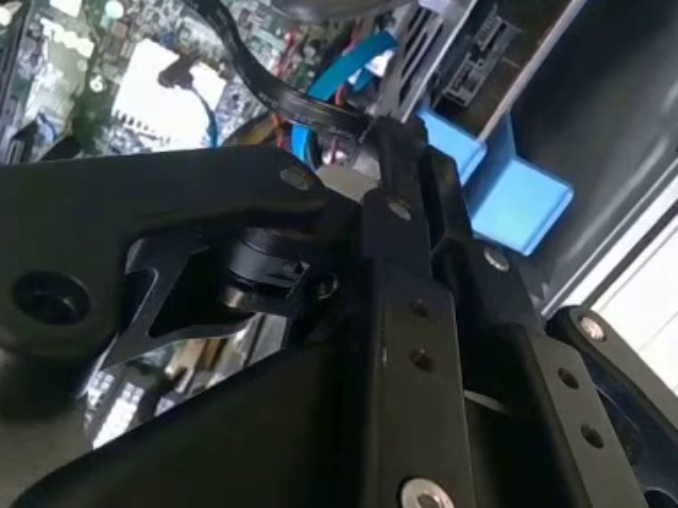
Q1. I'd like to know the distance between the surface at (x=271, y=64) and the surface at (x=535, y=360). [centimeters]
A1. 26.1

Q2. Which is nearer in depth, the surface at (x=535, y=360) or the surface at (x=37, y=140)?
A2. surface at (x=535, y=360)

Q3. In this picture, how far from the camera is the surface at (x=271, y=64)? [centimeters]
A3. 32.7

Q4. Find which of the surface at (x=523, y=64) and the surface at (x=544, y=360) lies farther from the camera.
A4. surface at (x=523, y=64)

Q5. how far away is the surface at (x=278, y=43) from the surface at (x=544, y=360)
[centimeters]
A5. 25.9

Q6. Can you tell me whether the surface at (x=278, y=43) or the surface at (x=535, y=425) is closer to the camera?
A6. surface at (x=535, y=425)

